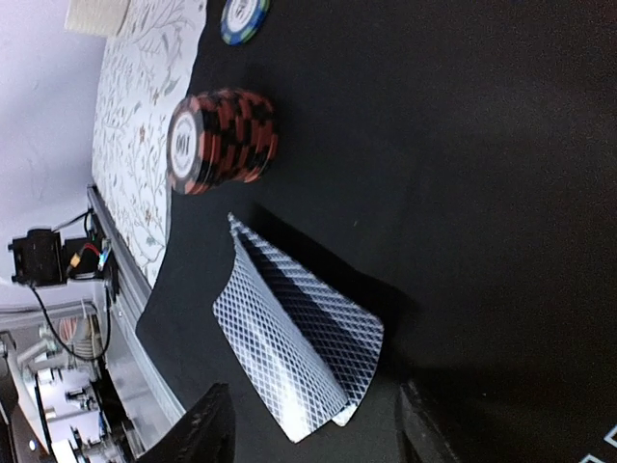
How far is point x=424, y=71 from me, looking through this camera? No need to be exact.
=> 8 centimeters
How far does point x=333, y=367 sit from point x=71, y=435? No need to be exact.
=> 407 centimeters
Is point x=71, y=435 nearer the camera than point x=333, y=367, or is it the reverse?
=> point x=333, y=367
